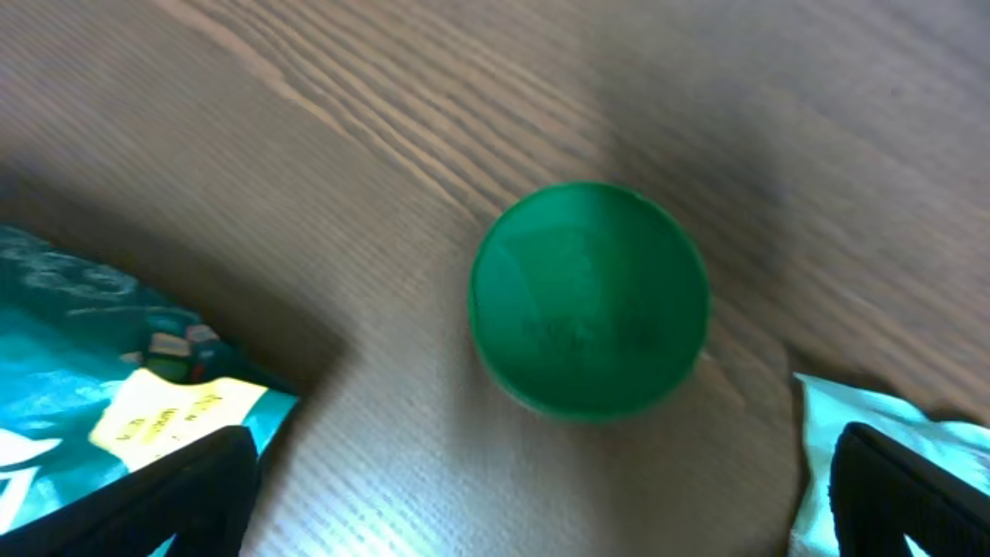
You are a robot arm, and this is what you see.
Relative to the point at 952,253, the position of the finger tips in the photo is lower.
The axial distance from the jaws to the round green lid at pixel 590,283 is 5 cm.
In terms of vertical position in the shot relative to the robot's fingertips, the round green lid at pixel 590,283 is further up.
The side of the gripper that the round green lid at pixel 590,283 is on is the right.
